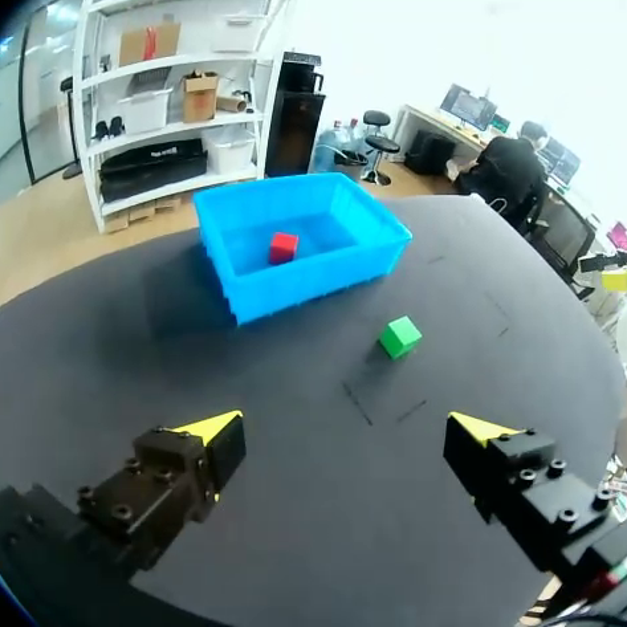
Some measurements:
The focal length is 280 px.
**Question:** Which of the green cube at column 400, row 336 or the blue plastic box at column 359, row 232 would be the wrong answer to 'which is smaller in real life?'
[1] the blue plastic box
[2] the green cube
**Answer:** [1] the blue plastic box

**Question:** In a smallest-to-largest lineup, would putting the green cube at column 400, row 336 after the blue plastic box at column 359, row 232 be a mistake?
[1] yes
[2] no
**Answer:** [1] yes

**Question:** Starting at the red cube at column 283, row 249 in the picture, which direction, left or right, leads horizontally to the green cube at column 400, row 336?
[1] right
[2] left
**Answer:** [1] right

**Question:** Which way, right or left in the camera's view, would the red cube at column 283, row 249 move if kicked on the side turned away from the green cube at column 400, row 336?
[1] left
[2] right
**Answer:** [2] right

